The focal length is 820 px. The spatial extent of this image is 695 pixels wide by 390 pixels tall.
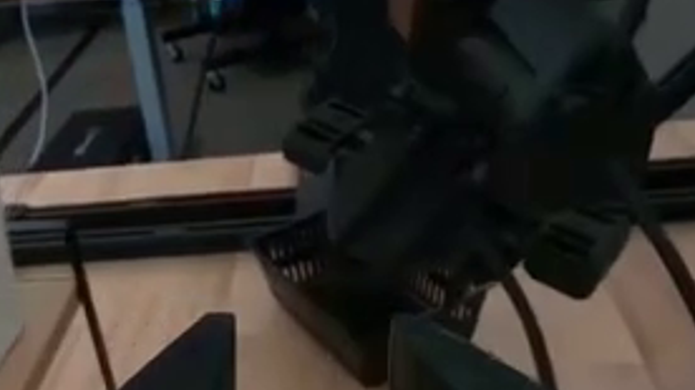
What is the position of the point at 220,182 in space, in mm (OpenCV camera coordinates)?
(-126, -12, 790)

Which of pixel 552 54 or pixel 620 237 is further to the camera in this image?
pixel 620 237

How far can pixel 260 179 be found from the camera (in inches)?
31.08

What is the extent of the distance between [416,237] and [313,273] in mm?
240

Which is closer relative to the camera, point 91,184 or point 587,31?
point 587,31

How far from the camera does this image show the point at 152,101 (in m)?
2.506

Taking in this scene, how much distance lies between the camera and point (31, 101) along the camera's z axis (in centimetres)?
331.0

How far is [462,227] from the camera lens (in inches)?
15.12

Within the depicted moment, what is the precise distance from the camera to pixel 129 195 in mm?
782

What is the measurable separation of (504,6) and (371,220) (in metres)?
0.117

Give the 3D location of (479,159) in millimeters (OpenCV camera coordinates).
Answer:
(57, -15, 368)

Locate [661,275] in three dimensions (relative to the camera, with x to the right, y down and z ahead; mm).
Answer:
(226, 59, 621)

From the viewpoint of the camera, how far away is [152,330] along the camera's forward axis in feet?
1.952

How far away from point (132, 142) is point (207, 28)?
1.069m

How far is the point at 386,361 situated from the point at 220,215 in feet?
0.834

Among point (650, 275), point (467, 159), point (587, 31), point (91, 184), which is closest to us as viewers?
point (587, 31)

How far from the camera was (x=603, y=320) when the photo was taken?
0.581m

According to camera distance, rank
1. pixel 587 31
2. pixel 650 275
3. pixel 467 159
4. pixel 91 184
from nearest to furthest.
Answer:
pixel 587 31, pixel 467 159, pixel 650 275, pixel 91 184

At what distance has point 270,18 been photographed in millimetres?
3515

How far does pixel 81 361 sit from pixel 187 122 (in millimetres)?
2524

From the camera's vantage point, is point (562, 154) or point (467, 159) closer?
point (562, 154)

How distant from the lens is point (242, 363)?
55.7cm

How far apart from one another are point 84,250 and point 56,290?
1.027 ft
